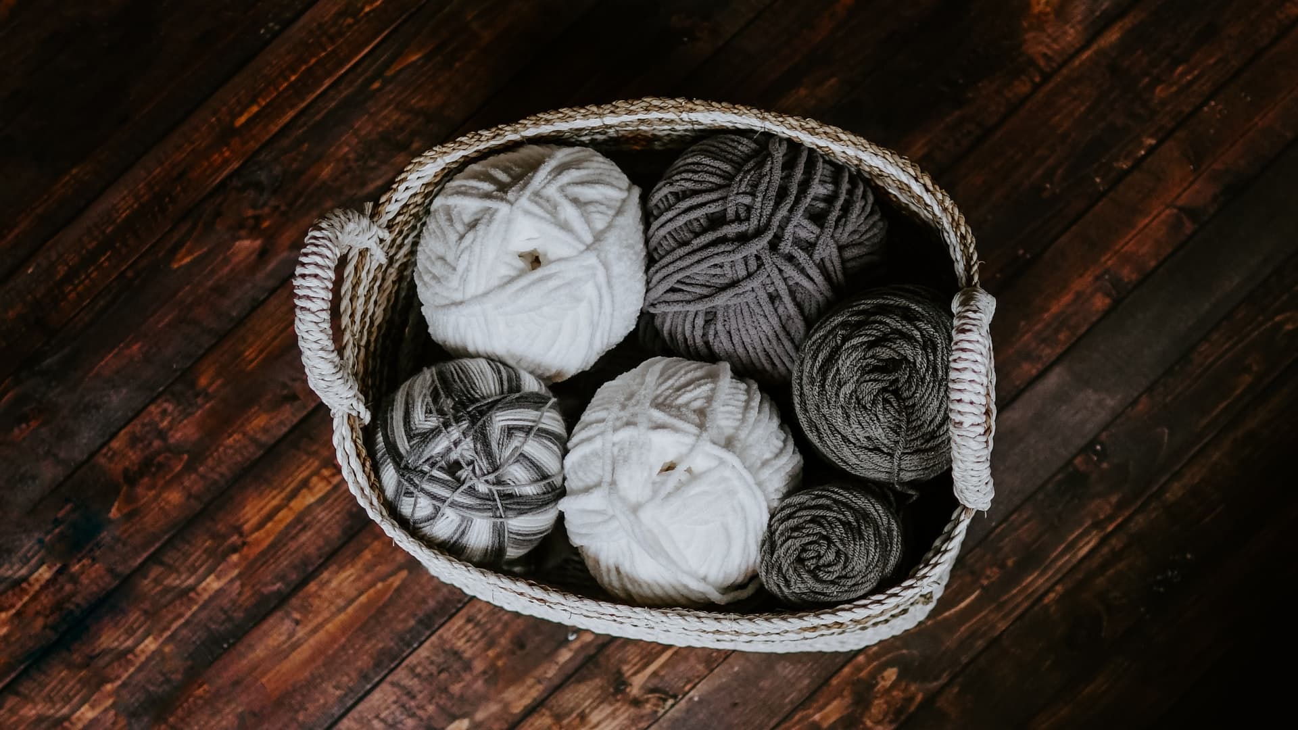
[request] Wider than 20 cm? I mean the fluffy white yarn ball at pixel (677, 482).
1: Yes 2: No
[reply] 2
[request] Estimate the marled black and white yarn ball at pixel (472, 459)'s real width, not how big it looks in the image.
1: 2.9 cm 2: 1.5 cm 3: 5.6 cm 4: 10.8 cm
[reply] 4
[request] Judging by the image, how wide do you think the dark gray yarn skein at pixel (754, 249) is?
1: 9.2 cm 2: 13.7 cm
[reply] 2
